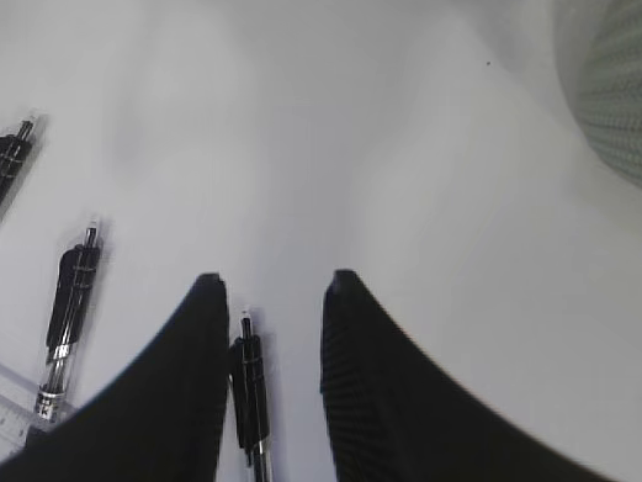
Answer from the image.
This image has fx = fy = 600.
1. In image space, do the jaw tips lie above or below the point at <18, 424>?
above
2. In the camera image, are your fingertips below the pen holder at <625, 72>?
yes
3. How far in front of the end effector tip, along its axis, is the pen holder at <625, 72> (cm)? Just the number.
7.9
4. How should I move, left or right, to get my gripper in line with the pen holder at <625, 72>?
right
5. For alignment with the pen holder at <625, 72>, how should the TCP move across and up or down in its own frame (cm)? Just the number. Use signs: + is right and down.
[11.1, -2.1]
